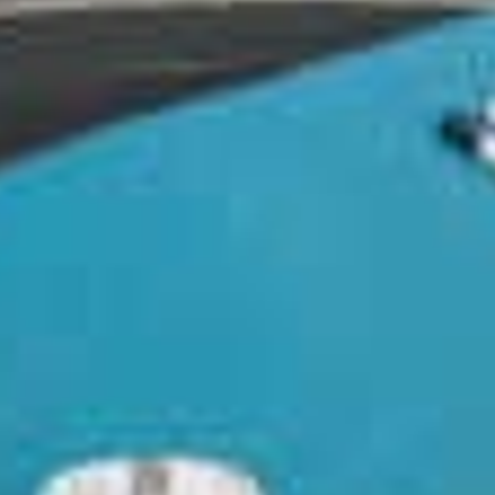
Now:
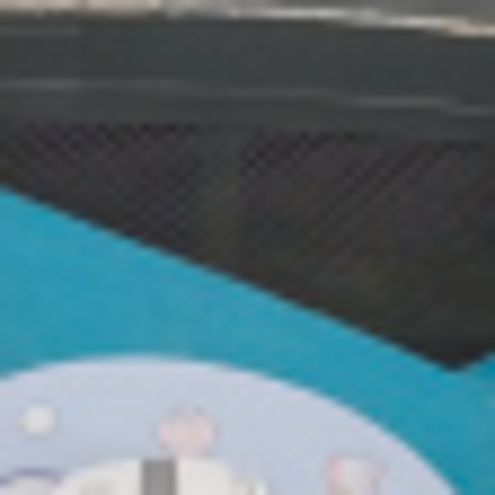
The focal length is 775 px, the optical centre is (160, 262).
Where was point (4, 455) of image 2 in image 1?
out of view
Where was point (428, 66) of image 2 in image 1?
out of view
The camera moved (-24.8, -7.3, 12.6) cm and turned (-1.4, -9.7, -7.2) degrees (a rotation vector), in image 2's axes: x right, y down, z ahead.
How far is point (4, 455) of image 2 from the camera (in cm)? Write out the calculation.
In image 1: out of view, so can't triangulate
Estimated depth ≈ 23.2 cm
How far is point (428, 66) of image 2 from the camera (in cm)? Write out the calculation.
In image 1: out of view, so can't triangulate
Estimated depth ≈ 53.2 cm
